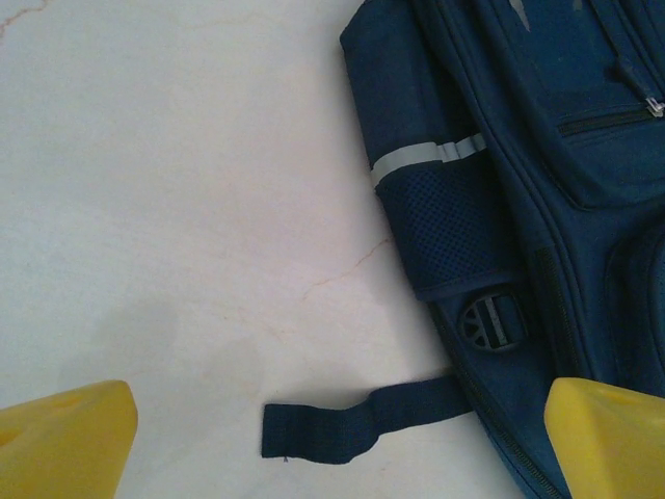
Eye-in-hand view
Measuring how far the zip at (468, 379) is from the dark strap at (319, 436), with the tape's end hooked on the zip at (468, 379), which way does the tape run across the photo: left or right?
Answer: Left
If this camera image were flipped horizontally once, which side of the dark strap at (319, 436) would the zip at (468, 379) be on: left or right?
Answer: Left
